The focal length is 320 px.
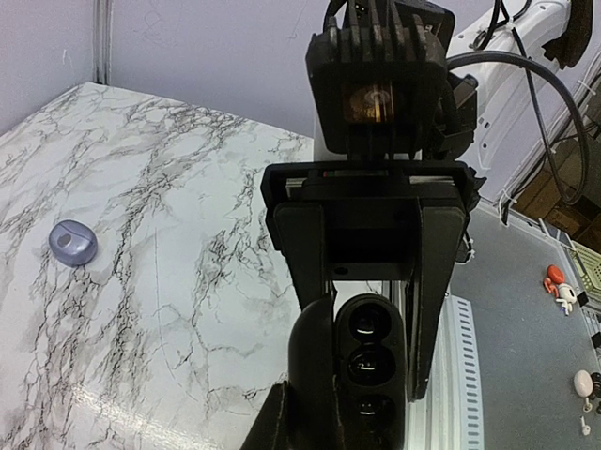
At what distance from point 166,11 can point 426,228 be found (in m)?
0.687

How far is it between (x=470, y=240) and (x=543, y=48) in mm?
357

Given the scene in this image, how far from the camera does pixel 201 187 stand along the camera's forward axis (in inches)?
16.81

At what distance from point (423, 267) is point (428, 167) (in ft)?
0.167

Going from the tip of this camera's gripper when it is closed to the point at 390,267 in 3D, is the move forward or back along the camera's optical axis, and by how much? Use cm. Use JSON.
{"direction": "forward", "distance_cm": 6.7}

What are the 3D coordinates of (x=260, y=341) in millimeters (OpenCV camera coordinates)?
(-46, 111, 304)

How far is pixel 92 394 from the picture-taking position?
8.41 inches

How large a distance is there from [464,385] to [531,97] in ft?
1.200

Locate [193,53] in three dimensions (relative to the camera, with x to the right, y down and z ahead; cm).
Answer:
(-23.6, -37.3, 56.7)

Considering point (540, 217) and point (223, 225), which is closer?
point (223, 225)

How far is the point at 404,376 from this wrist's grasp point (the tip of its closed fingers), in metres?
0.032

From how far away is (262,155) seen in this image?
521mm

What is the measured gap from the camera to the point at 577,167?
2.026m

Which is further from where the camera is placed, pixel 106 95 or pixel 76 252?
pixel 106 95

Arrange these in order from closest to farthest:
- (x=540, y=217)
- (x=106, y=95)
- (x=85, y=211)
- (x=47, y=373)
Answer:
(x=47, y=373)
(x=85, y=211)
(x=106, y=95)
(x=540, y=217)

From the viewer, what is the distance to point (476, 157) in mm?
366

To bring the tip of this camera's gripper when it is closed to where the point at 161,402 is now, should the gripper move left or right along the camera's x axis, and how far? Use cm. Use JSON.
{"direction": "left", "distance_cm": 12.9}

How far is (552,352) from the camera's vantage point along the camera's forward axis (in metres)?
0.399

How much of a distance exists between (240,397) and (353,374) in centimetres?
20.9

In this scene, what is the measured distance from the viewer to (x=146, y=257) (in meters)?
0.328

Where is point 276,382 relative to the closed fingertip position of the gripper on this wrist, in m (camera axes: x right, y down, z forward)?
(-0.029, 0.091, 0.186)

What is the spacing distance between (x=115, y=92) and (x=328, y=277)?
67.7 cm

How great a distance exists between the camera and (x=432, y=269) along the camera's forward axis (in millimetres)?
114

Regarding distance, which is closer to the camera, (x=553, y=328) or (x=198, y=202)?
(x=198, y=202)

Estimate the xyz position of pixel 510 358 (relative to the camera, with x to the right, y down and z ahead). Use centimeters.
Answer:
(29.8, 18.6, 37.2)

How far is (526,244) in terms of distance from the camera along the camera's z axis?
595 mm

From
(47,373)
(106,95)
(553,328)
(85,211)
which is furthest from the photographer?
(106,95)
